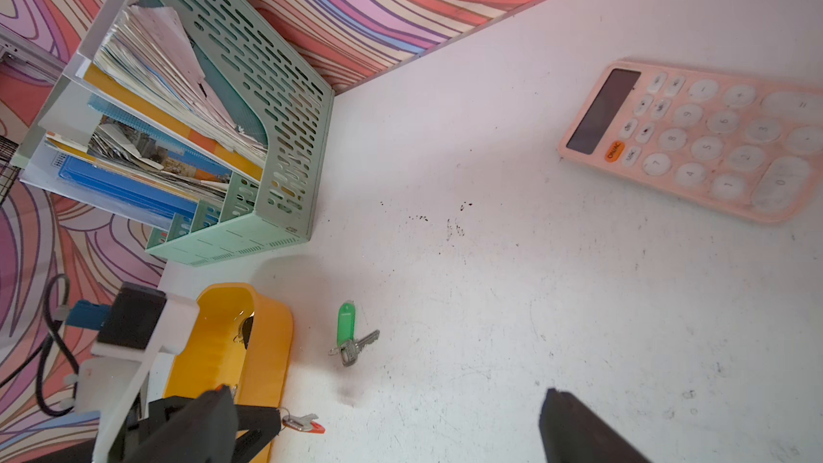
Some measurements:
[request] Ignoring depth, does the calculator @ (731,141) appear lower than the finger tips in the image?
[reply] No.
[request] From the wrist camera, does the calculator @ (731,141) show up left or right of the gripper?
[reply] Going by the photo, right.
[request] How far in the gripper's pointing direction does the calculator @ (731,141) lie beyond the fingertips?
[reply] Approximately 0.154 metres.
